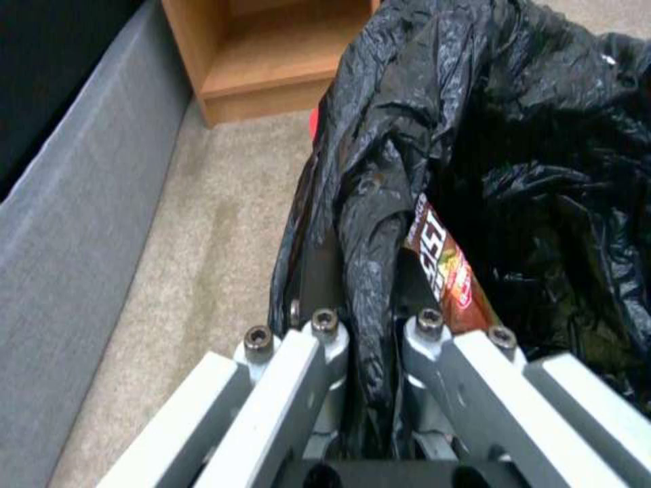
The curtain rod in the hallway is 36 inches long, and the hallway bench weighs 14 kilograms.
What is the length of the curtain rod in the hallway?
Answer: The curtain rod in the hallway is 36 inches long.
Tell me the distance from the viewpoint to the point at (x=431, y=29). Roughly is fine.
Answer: That's 13 cm.
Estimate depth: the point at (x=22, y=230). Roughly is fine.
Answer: I'd estimate 39 cm.
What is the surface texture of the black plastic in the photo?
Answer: Wrinkled and shiny
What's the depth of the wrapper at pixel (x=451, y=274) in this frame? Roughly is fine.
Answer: 17 cm, roughly.
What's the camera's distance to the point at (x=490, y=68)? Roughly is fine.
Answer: I'd say 15 cm.
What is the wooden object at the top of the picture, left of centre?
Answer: A piece of furniture with a shelf
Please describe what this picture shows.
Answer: A robotic gripper holds the edge of a black plastic bag with a colourful wrapper inside it, above a beige carpet near a wooden piece of furniture.
